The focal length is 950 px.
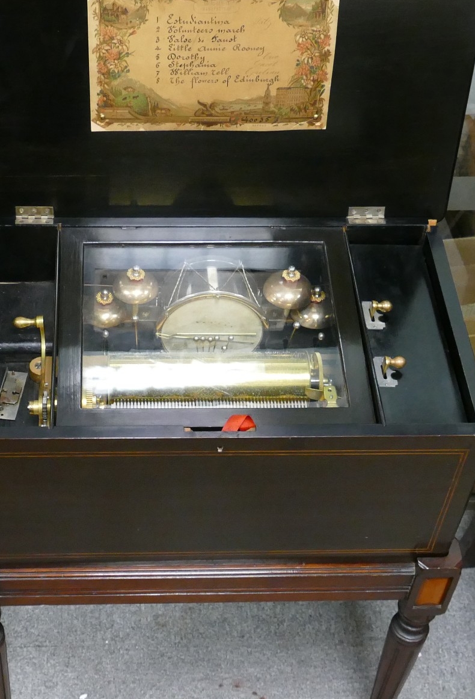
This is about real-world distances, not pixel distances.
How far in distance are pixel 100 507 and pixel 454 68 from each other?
2.68ft

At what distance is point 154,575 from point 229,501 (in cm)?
19

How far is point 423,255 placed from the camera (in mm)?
1528

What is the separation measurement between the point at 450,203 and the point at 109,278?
77 cm

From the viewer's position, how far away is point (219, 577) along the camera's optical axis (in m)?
1.38

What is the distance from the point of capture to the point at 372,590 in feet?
4.65

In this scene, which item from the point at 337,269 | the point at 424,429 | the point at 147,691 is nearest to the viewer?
the point at 424,429

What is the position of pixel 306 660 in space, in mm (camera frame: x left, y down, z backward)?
(-137, 620, -1912)

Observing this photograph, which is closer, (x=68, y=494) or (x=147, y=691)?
(x=68, y=494)

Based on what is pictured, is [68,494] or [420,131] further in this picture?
[420,131]

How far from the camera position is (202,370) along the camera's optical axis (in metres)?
1.36

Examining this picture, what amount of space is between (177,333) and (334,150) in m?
0.38

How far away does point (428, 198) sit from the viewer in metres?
1.53

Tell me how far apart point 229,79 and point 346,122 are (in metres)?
0.19

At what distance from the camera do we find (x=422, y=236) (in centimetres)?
154

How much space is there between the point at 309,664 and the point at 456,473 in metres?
0.81

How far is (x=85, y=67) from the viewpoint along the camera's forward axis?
136 centimetres

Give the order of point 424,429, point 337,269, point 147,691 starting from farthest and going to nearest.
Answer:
point 147,691, point 337,269, point 424,429

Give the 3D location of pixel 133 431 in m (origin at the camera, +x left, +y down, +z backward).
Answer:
(0.13, 0.10, -1.18)

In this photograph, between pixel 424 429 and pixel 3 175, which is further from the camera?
pixel 3 175

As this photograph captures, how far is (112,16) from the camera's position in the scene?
1.32 meters

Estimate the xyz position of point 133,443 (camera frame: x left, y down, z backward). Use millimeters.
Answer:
(129, 117, -1177)

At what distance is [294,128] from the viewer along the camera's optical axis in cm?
145
